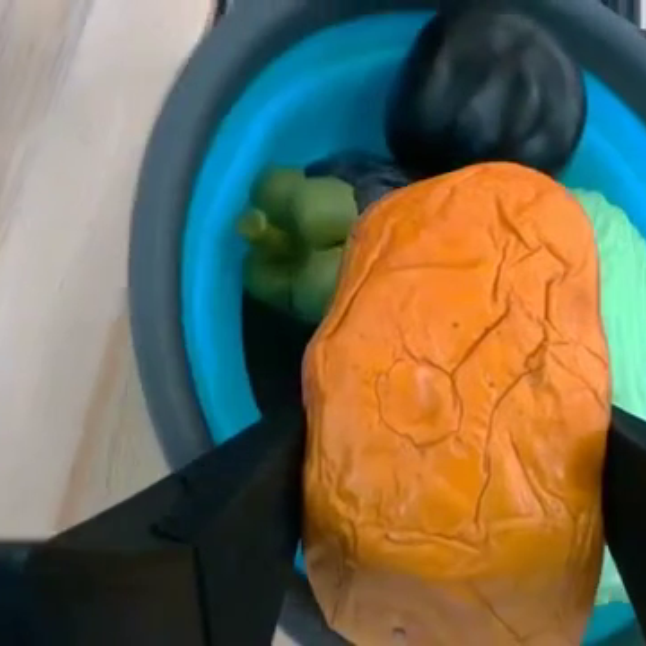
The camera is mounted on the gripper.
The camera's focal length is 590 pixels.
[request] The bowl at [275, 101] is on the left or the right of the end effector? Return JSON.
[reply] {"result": "left"}
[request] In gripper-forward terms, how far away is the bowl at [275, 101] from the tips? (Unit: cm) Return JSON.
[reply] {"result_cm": 6.1}
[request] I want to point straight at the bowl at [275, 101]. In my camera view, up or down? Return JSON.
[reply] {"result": "up"}
